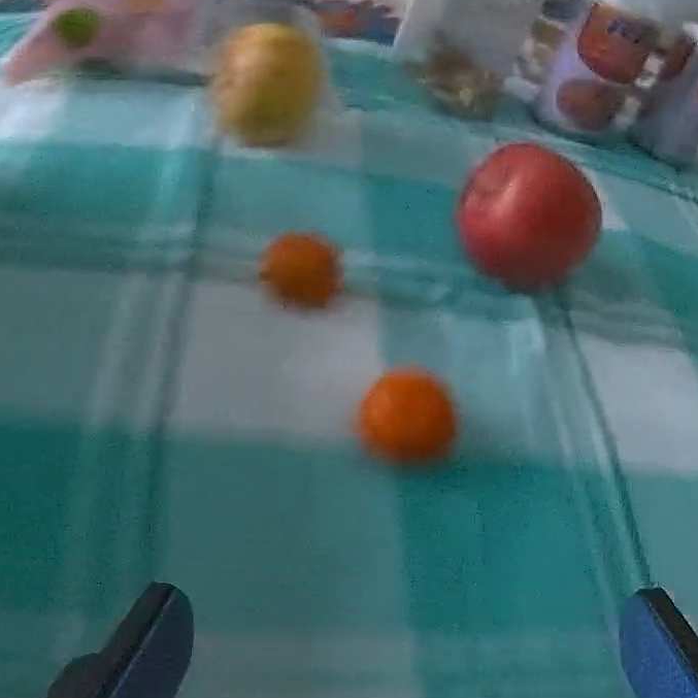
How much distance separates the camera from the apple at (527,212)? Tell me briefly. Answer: 257 millimetres, roughly.
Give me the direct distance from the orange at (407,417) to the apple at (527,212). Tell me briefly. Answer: Close to 113 millimetres.
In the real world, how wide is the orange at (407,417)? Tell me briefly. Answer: Roughly 32 millimetres.
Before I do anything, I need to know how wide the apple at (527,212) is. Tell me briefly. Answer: 64 millimetres wide.
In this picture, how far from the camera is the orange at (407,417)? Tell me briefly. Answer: 206 millimetres from the camera.
